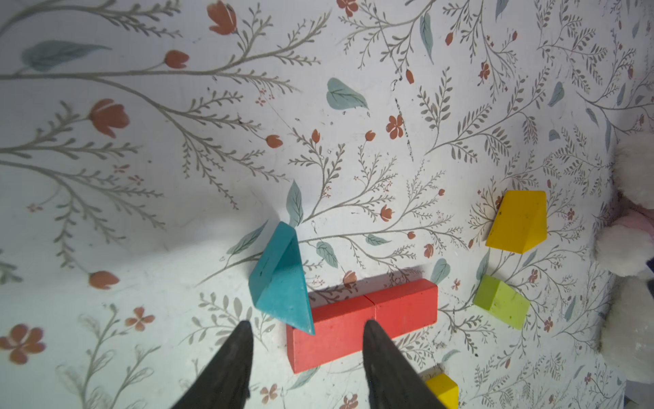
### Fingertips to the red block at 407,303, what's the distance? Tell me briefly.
102 mm, roughly.

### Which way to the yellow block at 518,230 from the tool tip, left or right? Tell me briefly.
Should be right.

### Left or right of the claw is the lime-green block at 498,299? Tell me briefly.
I'm going with right.

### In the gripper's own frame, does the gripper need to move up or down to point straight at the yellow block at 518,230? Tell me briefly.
Go down.

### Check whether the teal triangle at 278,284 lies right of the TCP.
no

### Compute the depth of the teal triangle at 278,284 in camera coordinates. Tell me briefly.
About 115 mm from the camera.

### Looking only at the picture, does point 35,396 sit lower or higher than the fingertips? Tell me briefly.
Point 35,396 is lower in the picture.

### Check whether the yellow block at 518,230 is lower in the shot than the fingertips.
No.

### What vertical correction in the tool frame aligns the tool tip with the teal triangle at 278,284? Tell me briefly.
That's 2 mm up, gripper frame.

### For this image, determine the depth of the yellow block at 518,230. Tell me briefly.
About 196 mm from the camera.

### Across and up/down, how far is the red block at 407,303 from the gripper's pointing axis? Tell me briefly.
It's 70 mm right and 49 mm down.

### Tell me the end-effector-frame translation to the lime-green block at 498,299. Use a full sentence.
The gripper should go 170 mm right, 78 mm down and 86 mm forward.

